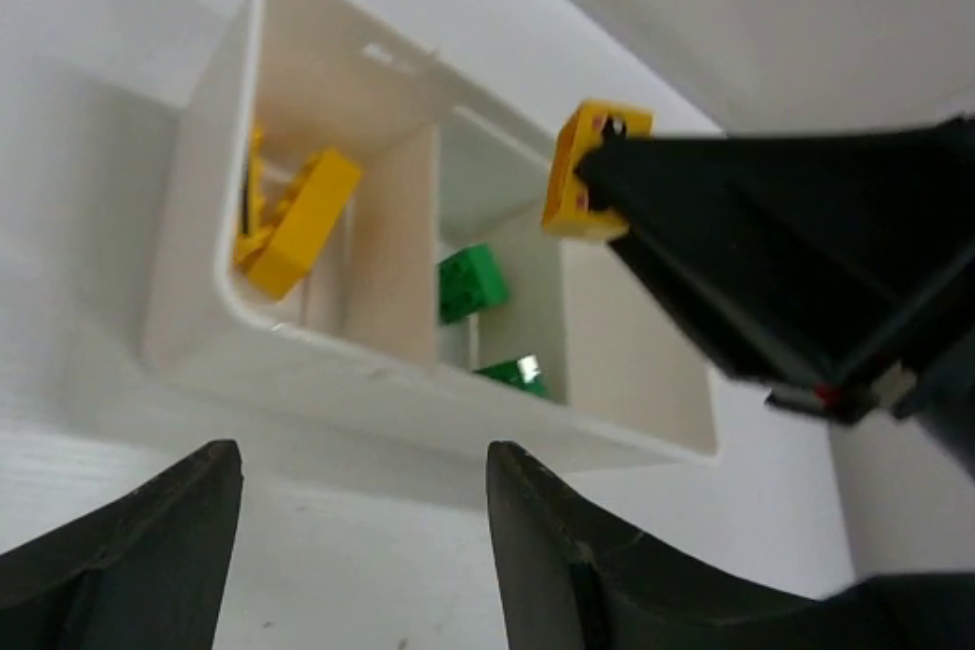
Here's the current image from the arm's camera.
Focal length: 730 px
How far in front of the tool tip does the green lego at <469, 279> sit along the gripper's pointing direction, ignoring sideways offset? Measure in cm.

approx. 18.8 centimeters

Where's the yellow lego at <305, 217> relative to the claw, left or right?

left

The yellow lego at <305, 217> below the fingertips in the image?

no

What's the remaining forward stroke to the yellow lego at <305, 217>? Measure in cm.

approx. 16.2 centimeters

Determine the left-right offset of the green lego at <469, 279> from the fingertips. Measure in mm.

right by 41 millimeters

